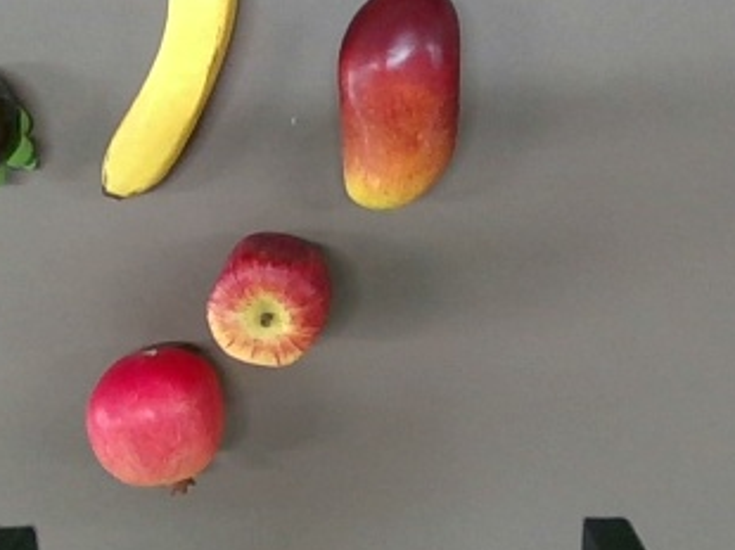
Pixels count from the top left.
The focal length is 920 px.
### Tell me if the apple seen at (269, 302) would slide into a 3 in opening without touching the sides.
Yes

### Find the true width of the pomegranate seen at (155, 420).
Looks like 3.0 in.

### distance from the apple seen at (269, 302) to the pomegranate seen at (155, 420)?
Somewhere around 3.8 in.

